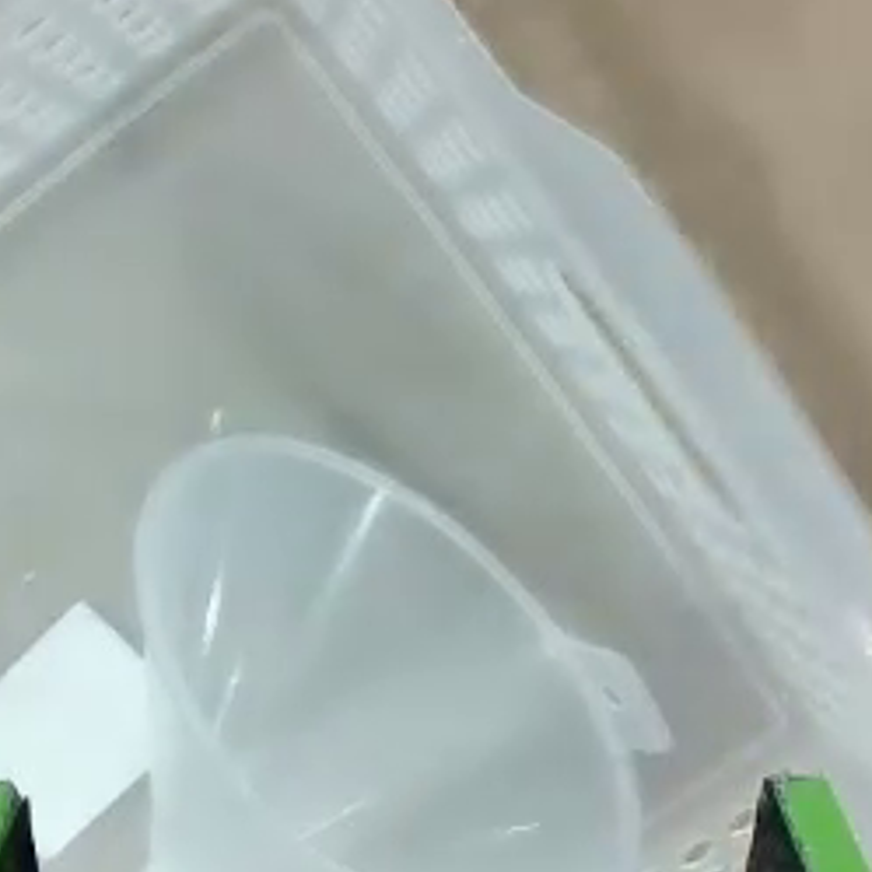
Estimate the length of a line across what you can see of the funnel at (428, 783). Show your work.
Real size ≈ 10.7 cm
Opposite edges: (152, 726), (639, 827)
Size in the image = √((639 - 152)² + (827 - 726)²) = 497 px
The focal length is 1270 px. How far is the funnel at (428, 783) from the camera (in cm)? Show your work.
Distance from the camera = focal length × real size / size in the image = 1270 × 10.7 / 497 = 27.3 cm
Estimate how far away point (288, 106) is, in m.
0.238
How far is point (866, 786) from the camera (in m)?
0.247
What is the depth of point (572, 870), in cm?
26.5
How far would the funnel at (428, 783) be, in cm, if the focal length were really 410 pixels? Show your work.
Distance from the camera = focal length × real size / size in the image = 410 × 10.7 / 497 = 8.8 cm
